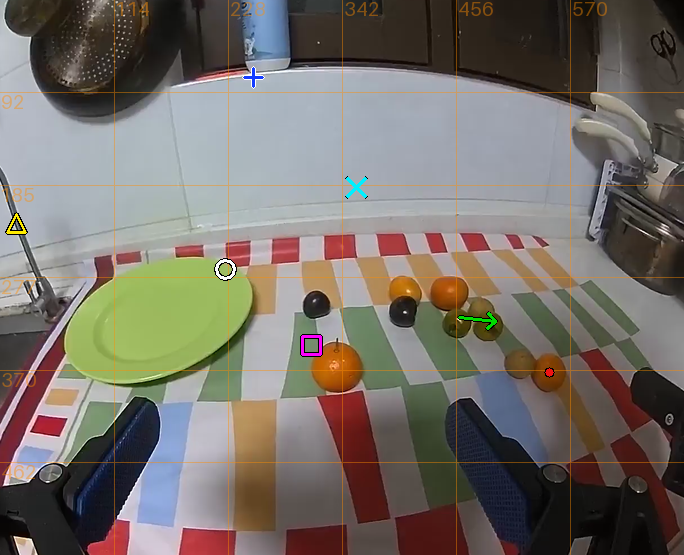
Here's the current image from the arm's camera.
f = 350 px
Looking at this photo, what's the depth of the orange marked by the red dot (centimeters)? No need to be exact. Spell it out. twenty-six centimetres
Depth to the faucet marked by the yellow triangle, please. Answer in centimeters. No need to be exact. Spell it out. twenty-nine centimetres
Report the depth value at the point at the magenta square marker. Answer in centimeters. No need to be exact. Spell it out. thirty-two centimetres
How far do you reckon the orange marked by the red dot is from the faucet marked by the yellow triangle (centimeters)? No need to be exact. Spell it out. sixty-one centimetres
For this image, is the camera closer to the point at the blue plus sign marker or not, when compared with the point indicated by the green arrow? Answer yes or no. no
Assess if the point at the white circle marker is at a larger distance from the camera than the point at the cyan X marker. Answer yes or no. no
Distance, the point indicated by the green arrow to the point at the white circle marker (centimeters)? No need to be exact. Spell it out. thirty-one centimetres
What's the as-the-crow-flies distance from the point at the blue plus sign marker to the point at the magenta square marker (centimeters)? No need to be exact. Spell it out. thirty-two centimetres
